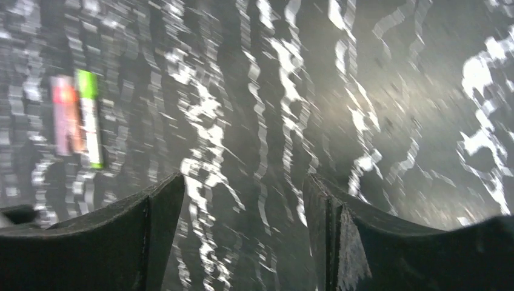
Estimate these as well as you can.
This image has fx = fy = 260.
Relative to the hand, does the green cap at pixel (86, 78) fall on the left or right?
left
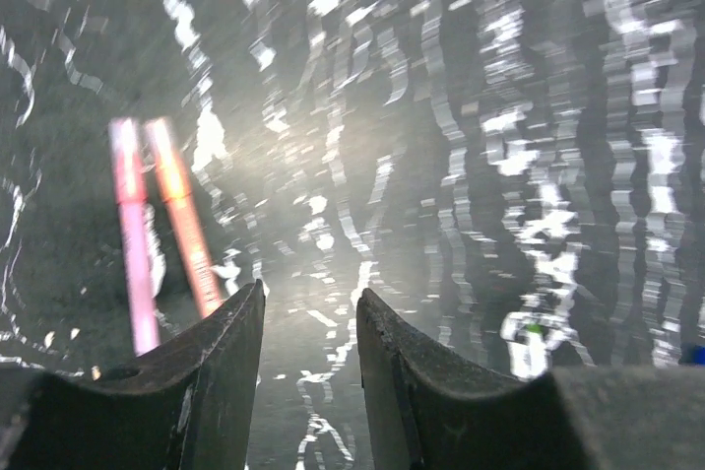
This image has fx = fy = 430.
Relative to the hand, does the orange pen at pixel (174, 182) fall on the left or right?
left
